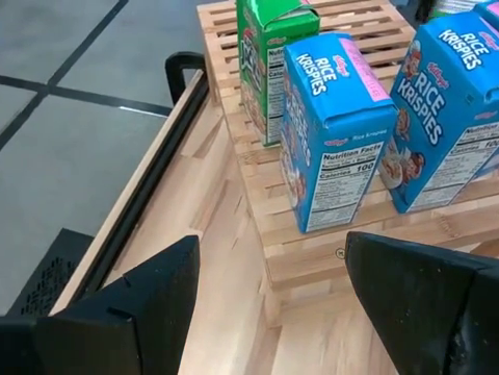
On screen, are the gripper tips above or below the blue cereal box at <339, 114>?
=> below
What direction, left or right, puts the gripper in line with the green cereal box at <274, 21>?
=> right
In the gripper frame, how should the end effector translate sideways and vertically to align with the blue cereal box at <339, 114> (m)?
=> right by 0.037, then up by 0.035
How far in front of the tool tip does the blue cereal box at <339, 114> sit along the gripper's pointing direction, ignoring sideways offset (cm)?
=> 6.6
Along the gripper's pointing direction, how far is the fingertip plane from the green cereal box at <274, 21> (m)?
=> 0.134
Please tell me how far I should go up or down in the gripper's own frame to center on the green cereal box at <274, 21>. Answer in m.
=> up by 0.083
